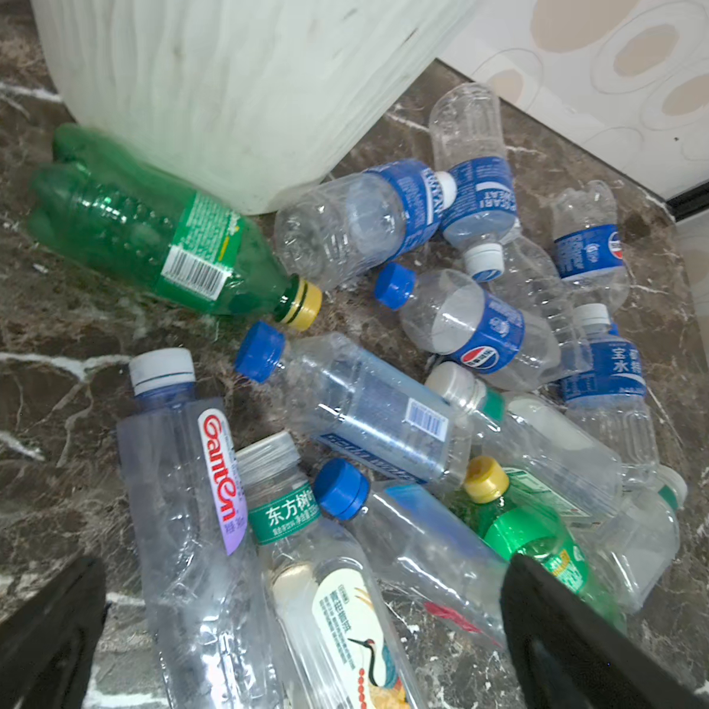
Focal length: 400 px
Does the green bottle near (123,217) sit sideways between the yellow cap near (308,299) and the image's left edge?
yes

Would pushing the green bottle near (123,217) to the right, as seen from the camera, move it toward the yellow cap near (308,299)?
yes

